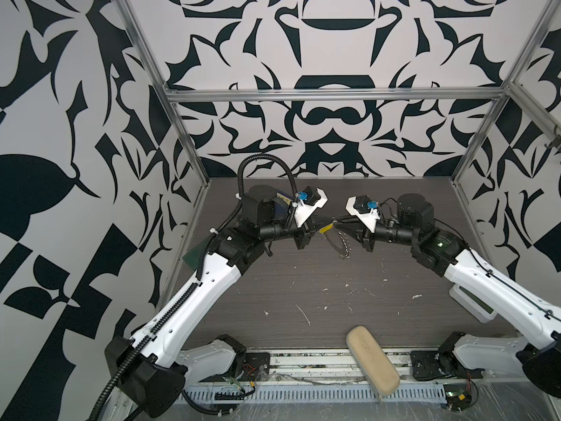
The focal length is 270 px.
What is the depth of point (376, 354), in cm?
74.4
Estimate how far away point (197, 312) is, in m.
0.431
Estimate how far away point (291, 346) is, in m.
0.790
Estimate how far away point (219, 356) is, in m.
0.597
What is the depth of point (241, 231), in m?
0.545
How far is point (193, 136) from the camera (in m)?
1.103
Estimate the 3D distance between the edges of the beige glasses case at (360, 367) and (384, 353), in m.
0.076
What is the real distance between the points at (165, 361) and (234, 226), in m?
0.250
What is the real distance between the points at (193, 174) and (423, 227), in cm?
102.2
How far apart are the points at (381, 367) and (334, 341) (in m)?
0.147
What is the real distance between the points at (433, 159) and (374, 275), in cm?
61.3
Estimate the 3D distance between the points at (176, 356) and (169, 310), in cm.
13.9
